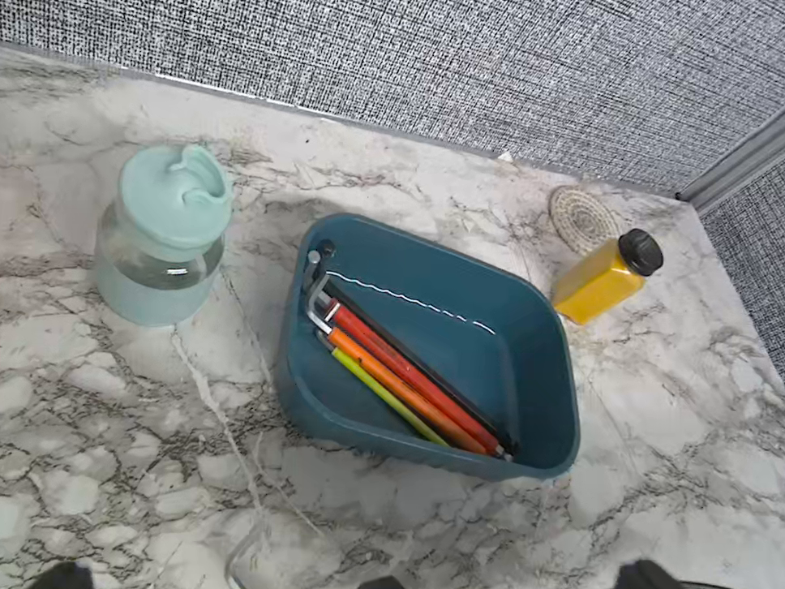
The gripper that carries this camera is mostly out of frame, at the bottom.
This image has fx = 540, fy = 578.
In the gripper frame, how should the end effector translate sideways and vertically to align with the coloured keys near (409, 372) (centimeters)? 5.3 centimeters to the right; 17.4 centimeters down
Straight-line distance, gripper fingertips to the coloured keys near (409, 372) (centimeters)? 34.8 centimeters
